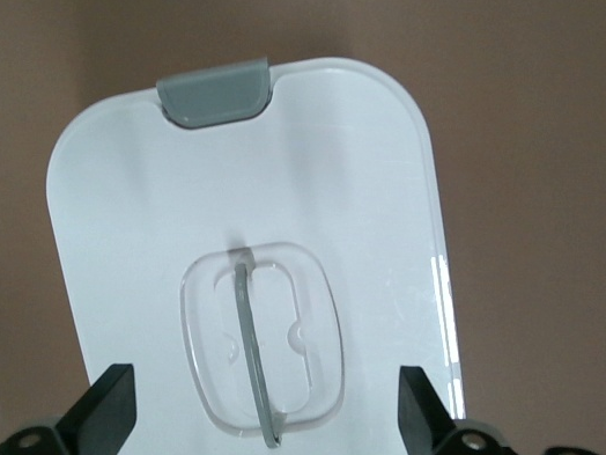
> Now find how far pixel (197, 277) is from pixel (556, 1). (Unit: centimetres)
38.4 cm
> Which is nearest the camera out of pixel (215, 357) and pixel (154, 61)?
Pixel (215, 357)
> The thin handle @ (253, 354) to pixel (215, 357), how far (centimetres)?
2.7 cm
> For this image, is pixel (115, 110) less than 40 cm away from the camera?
Yes
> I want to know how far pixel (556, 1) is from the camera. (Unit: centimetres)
39.0 cm
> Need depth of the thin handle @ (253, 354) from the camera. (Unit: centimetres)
27.2 cm
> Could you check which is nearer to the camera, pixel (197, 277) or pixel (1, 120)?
Pixel (197, 277)
